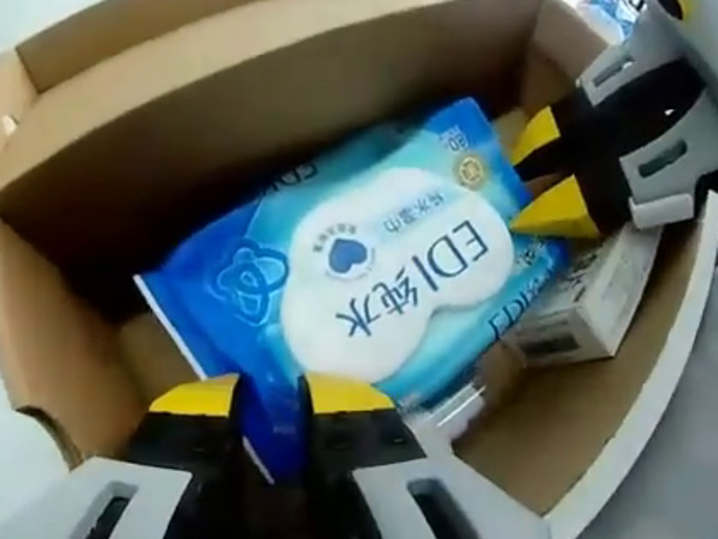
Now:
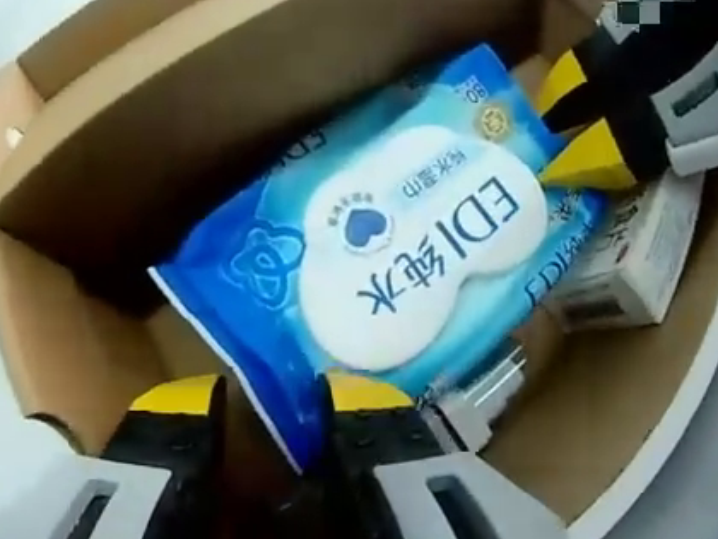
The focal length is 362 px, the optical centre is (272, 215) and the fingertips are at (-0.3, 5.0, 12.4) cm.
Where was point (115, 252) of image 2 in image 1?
[99, 255]
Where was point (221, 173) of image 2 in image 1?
[213, 190]
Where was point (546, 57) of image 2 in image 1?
[525, 111]
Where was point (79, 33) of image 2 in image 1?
[81, 32]
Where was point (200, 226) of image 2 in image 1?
[190, 240]
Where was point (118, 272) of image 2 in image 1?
[103, 277]
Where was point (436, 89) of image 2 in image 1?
[422, 135]
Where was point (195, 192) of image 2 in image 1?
[186, 205]
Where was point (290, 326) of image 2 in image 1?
[270, 343]
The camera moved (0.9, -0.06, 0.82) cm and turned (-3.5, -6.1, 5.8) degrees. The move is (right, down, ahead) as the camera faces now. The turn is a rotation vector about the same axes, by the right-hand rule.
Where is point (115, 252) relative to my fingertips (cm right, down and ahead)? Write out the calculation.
In image 1: (99, 255)
Lens distortion: noticeable, but triangulation still works here
With the camera's turn undone = (99, 255) rotated by (3.5, 6.1, -5.8) degrees = (149, 246)
Shift in x = 149 − 115 = 34 px
Pixels from centre = 149 − 272 = -123 px
Depth = (focal length × move right − pixels from centre × move ahead) / shift = (362 × 0.9 − (-123) × 0.82) / 34 = (325.8 − (-100.86)) / 34 = 426.66 / 34 = 12.5 cm
Right of the camera ≈ -5.9 cm
Down from the camera ≈ 1.4 cm
From the fingertips = (right, down, depth) − fingertips = (-5.9, 1.4, 12.5) − (-0.3, 5.0, 12.4) = (-5.6, -3.6, 0.1) cm
Between the fingers? no
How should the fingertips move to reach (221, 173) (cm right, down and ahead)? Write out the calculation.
In image 1: (213, 190)
Lens distortion: small
With the camera's turn undone = (213, 190) rotated by (3.5, 6.1, -5.8) degrees = (248, 172)
Shift in x = 248 − 221 = 27 px
Pixels from centre = 248 − 272 = -24 px
Depth = (focal length × move right − pixels from centre × move ahead) / shift = (362 × 0.9 − (-24) × 0.82) / 27 = (325.8 − (-19.68)) / 27 = 345.48 / 27 = 12.8 cm
Right of the camera = (x − centre x) × depth / focal length = (221 − 272) × 12.8 / 362 = -1.8 cm
Down from the camera = (y − centre y) × depth / focal length = (173 − 215) × 12.8 / 362 = -1.5 cm
From the fingertips = (right, down, depth) − fingertips = (-1.8, -1.5, 12.8) − (-0.3, 5.0, 12.4) = (-1.5, -6.5, 0.4) cm
Between the fingers? no
